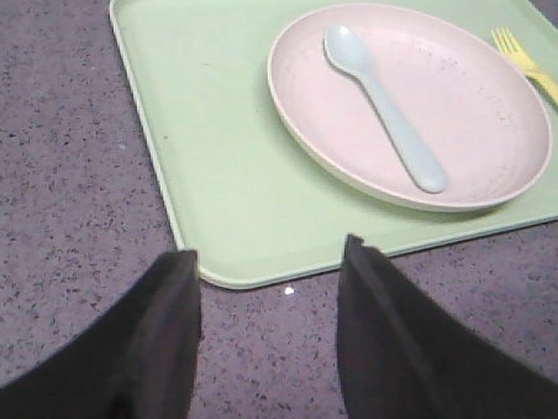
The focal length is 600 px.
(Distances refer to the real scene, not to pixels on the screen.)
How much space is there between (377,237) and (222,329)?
10.8 centimetres

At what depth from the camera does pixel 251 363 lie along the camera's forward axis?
304 millimetres

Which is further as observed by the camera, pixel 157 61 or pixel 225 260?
pixel 157 61

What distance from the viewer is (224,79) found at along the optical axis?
0.420m

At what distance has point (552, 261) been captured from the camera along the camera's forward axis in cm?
38.0

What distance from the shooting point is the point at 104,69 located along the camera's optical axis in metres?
0.406

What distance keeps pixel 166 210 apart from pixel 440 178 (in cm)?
17.2

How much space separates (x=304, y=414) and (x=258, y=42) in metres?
0.274

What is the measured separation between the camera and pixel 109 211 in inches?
13.35

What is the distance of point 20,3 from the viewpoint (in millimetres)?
432

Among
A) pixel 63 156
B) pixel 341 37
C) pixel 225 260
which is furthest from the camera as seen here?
pixel 341 37

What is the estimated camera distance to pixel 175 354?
0.326ft

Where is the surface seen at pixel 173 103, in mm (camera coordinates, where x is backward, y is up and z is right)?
(-397, 71, -70)

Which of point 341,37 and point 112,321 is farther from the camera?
point 341,37

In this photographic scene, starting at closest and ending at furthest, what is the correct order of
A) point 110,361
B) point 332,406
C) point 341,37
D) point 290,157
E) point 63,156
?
1. point 110,361
2. point 332,406
3. point 63,156
4. point 290,157
5. point 341,37

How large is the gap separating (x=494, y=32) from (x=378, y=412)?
0.497 m

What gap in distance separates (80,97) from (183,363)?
0.320 m

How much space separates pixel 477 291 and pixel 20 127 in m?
0.286

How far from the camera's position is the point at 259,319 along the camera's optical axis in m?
0.318

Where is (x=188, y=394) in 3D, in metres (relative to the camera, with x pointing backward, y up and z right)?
(-0.110, -0.032, -0.016)

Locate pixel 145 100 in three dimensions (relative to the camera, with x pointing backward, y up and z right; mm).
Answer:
(-392, 71, -88)

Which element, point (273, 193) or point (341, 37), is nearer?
point (273, 193)

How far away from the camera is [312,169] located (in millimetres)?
385
